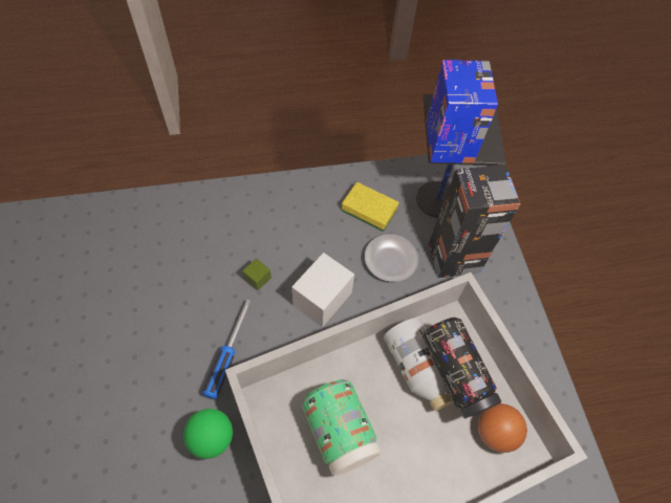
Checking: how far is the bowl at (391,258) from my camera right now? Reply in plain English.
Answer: 37.6 inches or so.
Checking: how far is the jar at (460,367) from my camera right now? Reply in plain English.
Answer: Roughly 29.4 inches.
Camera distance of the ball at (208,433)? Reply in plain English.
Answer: It's about 29.0 inches away.
